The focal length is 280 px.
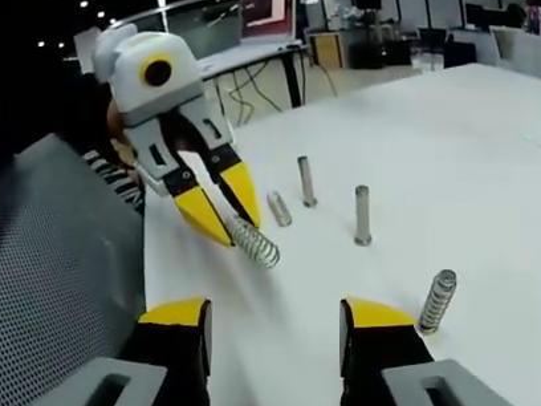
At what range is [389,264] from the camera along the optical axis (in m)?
0.223

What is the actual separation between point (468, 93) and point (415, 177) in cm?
44.4

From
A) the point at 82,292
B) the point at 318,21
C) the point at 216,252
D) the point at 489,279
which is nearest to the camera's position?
the point at 489,279

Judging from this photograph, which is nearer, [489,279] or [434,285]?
[434,285]

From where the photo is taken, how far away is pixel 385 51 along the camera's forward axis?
13.093ft

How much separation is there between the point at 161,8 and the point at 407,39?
454.6 cm

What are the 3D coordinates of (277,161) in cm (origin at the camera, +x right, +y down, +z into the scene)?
(1.1, -6.4, 42.9)

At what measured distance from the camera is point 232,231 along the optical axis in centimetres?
18.5

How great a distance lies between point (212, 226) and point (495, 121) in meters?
0.536

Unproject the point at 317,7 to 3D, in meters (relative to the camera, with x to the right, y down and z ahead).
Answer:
(0.962, -3.837, 4.539)

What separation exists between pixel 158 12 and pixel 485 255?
18.805 feet

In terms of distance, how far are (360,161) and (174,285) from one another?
0.286 metres

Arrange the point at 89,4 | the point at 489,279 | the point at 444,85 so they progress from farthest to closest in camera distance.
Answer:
the point at 89,4
the point at 444,85
the point at 489,279

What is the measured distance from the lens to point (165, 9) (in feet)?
13.351

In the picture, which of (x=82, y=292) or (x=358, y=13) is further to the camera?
(x=358, y=13)

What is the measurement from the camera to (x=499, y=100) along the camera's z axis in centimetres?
47.3

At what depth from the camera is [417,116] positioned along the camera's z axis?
1.545 feet

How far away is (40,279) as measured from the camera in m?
0.167

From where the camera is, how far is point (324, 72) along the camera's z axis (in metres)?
4.116

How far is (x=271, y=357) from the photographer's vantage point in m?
0.179

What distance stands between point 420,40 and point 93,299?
5.157 m

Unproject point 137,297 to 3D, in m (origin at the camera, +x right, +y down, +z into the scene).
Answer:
(-0.143, 0.106, 0.270)
